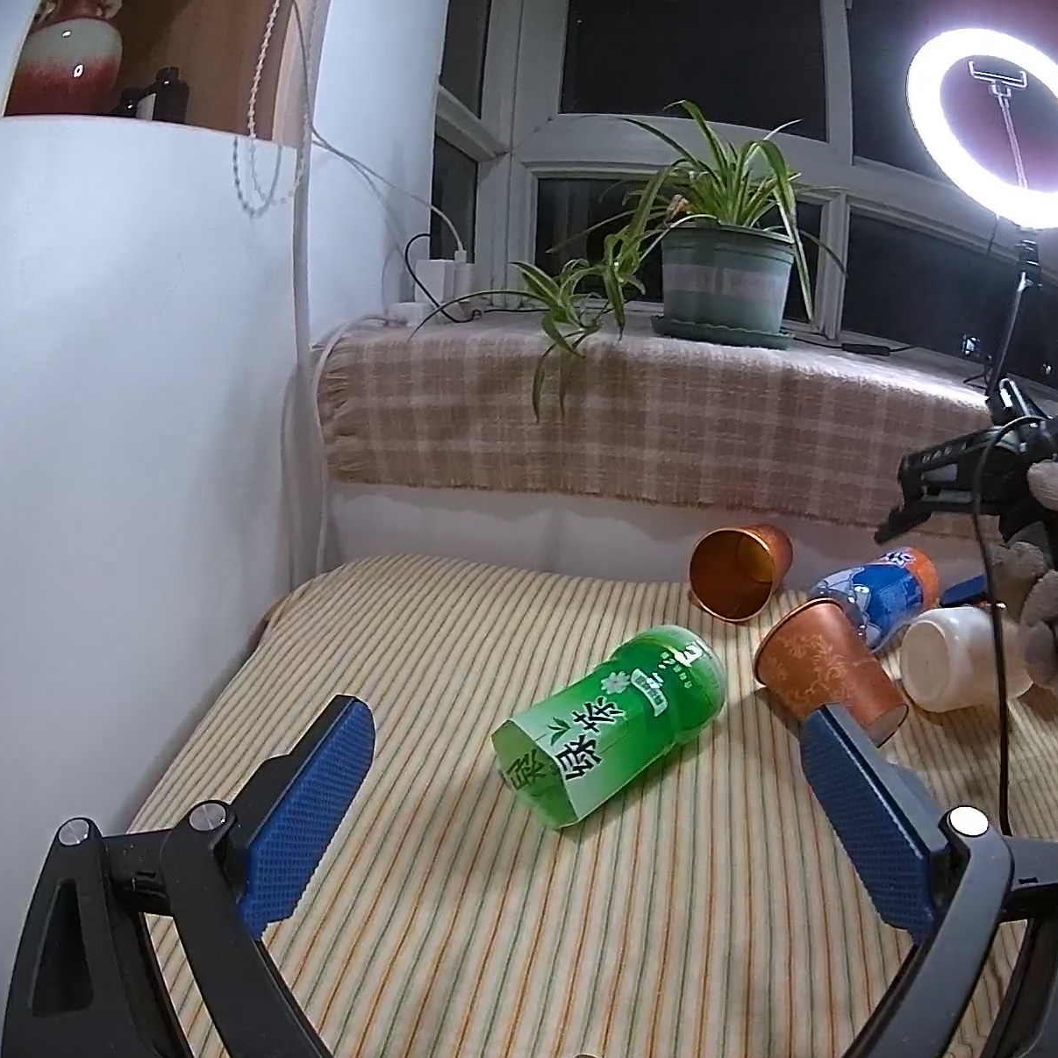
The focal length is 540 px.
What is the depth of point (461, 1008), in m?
0.152
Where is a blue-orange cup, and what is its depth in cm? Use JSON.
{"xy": [879, 593], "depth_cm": 32.9}
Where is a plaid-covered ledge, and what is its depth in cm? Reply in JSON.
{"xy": [623, 413], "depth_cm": 41.9}
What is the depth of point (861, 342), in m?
1.025
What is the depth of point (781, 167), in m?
0.276
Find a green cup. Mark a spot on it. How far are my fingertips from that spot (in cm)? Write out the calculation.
Where the fingertips would meet: at (580, 697), depth ≈ 13.1 cm
Green cup: at (610, 724), depth ≈ 23.5 cm
Ahead = object depth - fingertip depth = 23.5 - 13.1 = 10.4 cm
Right of the fingertips ≈ 1.3 cm
Down from the fingertips ≈ 4.1 cm
Total distance = √(ahead² + right² + down²) = √(10.4² + 1.3² + 4.1²) = 11.3 cm
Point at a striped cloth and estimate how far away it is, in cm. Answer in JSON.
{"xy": [492, 920], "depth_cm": 19.2}
